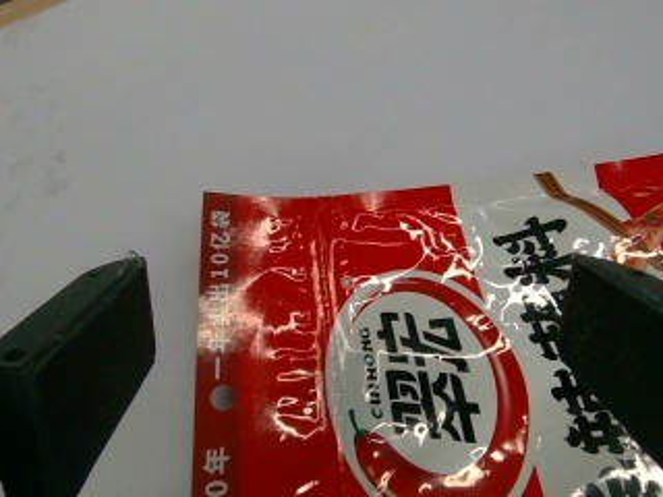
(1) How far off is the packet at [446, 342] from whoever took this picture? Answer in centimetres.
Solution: It's about 15.6 centimetres away.
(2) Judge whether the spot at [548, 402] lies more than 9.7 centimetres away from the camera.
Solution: yep
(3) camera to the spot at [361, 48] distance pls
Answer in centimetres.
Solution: About 26.6 centimetres.
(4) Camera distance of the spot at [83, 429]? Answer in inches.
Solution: 2.7 inches.
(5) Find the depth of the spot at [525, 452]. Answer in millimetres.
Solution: Maybe 138 millimetres.
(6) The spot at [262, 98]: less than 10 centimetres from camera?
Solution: nope
